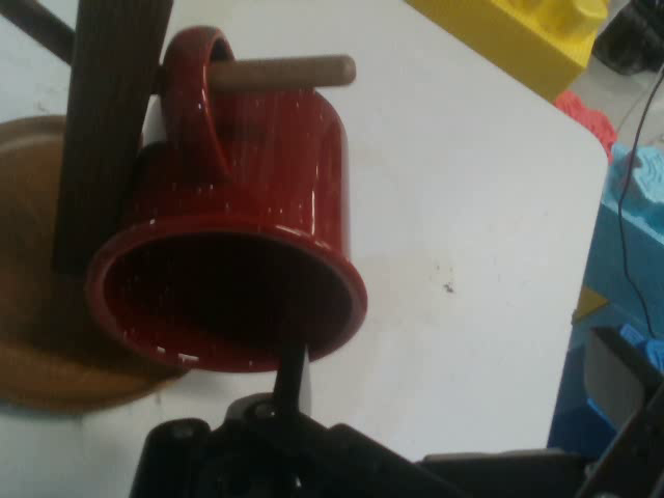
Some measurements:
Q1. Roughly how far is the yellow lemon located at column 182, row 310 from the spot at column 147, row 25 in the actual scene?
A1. No yellow lemon in view, so I can't say.

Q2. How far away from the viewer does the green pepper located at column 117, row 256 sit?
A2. I'd need a view that shows the green pepper, and this one doesn't.

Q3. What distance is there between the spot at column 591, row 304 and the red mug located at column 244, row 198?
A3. roughly 956 millimeters

